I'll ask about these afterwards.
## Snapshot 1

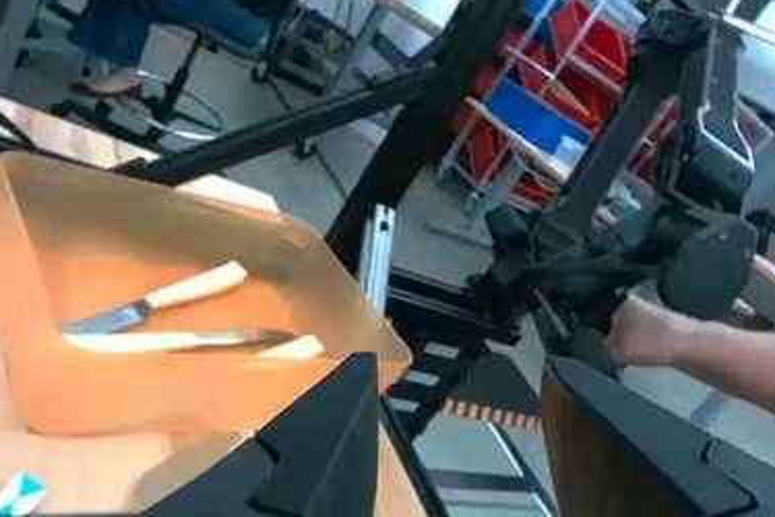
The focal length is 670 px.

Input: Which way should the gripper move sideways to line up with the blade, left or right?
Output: Left
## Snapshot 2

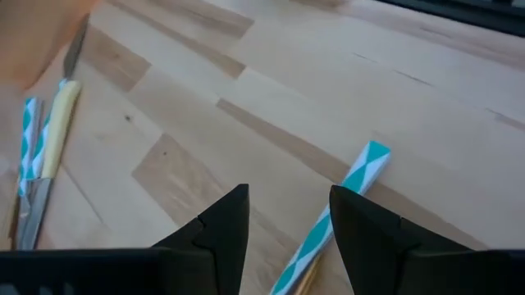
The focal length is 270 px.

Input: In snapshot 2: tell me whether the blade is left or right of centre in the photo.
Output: Left
